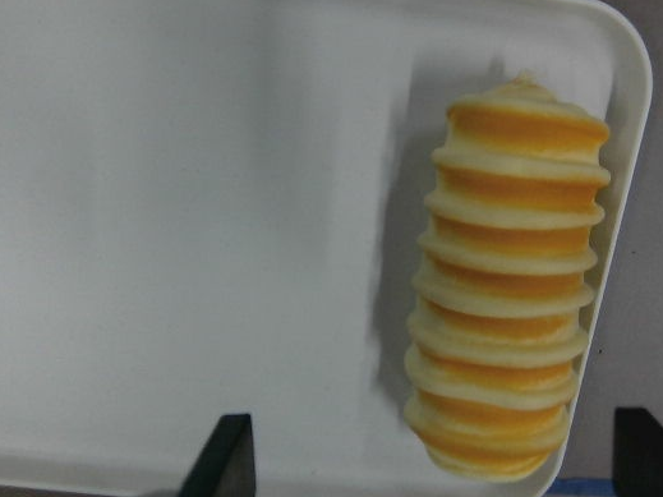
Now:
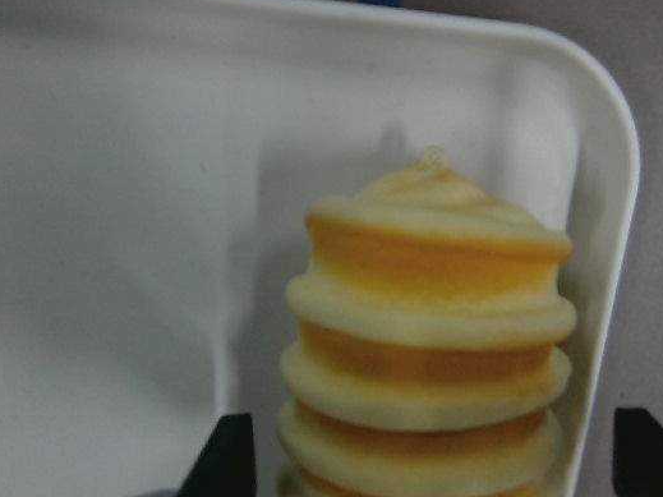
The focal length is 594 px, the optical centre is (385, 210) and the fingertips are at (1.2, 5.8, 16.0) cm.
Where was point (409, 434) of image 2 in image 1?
[513, 231]
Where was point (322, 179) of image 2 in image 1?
[449, 91]
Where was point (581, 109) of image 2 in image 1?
[616, 53]
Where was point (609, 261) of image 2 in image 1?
[630, 153]
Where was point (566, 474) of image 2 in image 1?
[593, 298]
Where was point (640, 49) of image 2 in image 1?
[656, 17]
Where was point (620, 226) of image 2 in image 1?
[638, 130]
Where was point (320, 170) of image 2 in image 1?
[448, 85]
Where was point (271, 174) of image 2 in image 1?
[418, 87]
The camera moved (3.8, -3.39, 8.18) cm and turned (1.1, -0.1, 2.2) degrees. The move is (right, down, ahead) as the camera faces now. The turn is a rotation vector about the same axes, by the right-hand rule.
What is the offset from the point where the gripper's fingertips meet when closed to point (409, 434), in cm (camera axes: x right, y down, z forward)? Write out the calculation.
In image 1: (513, 231)
Lens distortion: small
Corrected for the turn = (513, 231) rotated by (-1.1, 0.1, -2.2) degrees = (515, 237)
Disparity in y = 237 − 434 = -197 px
Pixels from centre = 237 − 210 = 27 px
Depth = (focal length × move down − pixels from centre × move ahead) ÷ disparity = (594 × (-3.39) − 27 × 8.18) ÷ (-197) = (-2013.66 − 220.86) ÷ (-197) = -2234.52 ÷ (-197) = 11.3 cm
Right of the camera = (x − centre x) × depth ÷ focal length = (409 − 385) × 11.3 ÷ 594 = 0.5 cm
Down from the camera = (y − centre y) × depth ÷ focal length = (434 − 210) × 11.3 ÷ 594 = 4.3 cm
From the fingertips = (right, down, depth) − fingertips = (0.5, 4.3, 11.3) − (1.2, 5.8, 16.0) = (-0.7, -1.5, -4.7) cm
Between the fingers? no
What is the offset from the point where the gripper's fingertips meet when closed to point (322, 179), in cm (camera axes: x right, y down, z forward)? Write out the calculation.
In image 1: (449, 91)
Lens distortion: small
Corrected for the turn = (449, 91) rotated by (-1.1, 0.1, -2.2) degrees = (445, 100)
Disparity in x = 445 − 322 = 123 px
Pixels from centre = 445 − 385 = 60 px
Depth = (focal length × move right − pixels from centre × move ahead) ÷ disparity = (594 × 3.8 − 60 × 8.18) ÷ 123 = (2257.2 − 490.8) ÷ 123 = 1766.4 ÷ 123 = 14.4 cm
Right of the camera = (x − centre x) × depth ÷ focal length = (322 − 385) × 14.4 ÷ 594 = -1.5 cm
Down from the camera = (y − centre y) × depth ÷ focal length = (179 − 210) × 14.4 ÷ 594 = -0.8 cm
From the fingertips = (right, down, depth) − fingertips = (-1.5, -0.8, 14.4) − (1.2, 5.8, 16.0) = (-2.7, -6.6, -1.6) cm
Between the fingers? no
